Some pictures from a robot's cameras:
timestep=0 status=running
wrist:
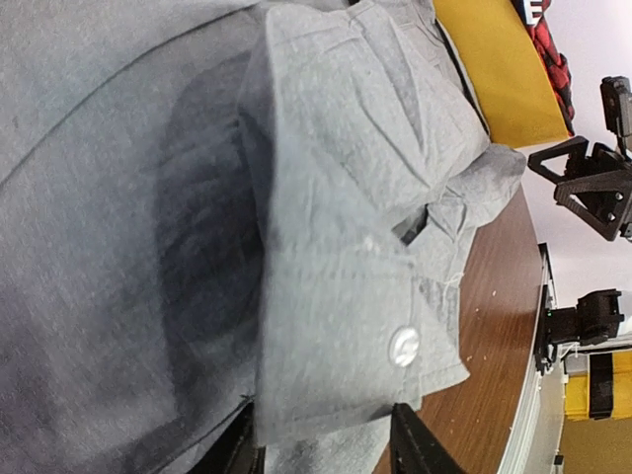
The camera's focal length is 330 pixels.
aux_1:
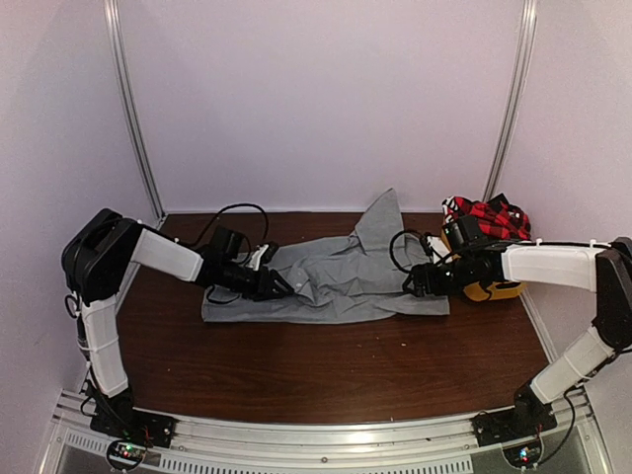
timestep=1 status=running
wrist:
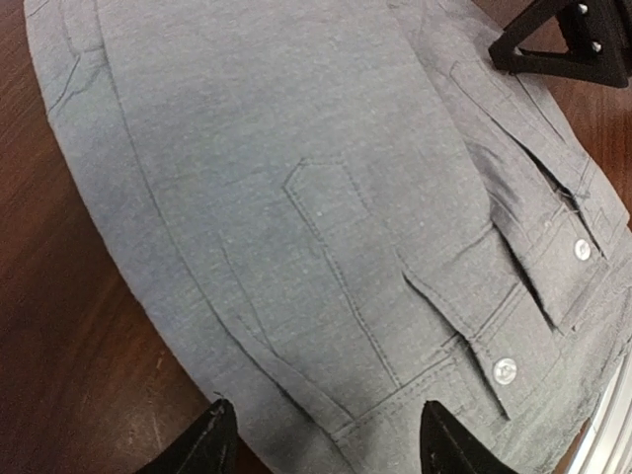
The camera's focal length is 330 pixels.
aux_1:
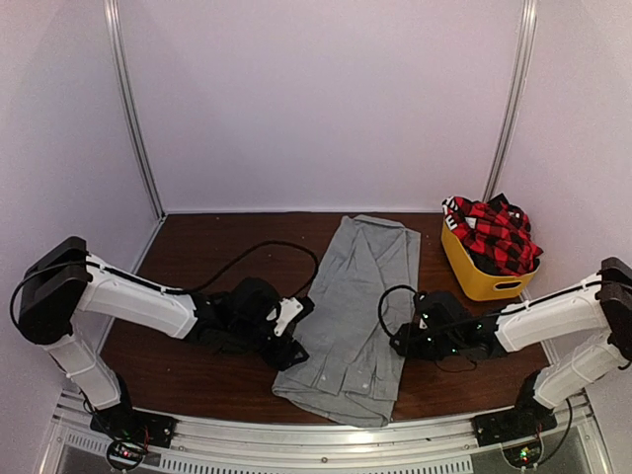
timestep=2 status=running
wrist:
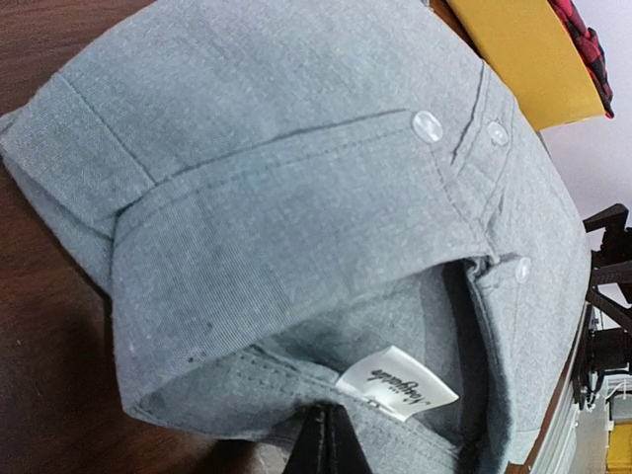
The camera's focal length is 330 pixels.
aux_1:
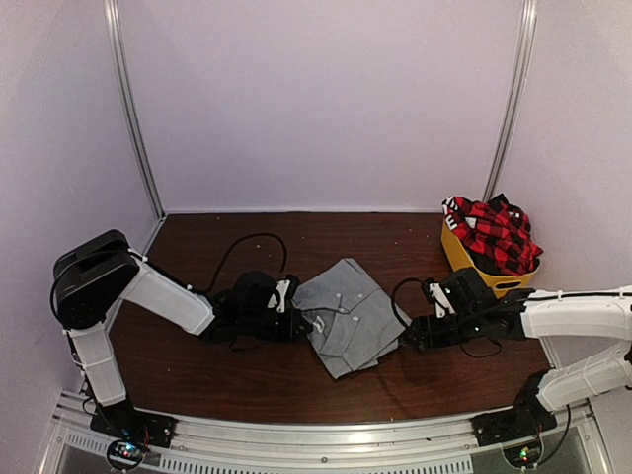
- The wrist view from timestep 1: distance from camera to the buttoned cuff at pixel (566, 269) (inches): 5.7
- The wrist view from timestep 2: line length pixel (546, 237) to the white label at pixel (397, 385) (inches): 4.6
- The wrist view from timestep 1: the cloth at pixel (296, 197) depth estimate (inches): 5.2
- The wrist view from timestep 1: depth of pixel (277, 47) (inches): 5.6
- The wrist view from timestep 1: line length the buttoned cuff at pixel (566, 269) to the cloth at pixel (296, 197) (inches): 5.7
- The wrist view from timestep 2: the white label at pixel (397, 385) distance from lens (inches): 3.7
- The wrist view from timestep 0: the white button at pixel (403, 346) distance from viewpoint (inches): 4.2
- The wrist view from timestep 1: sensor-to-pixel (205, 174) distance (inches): 5.0
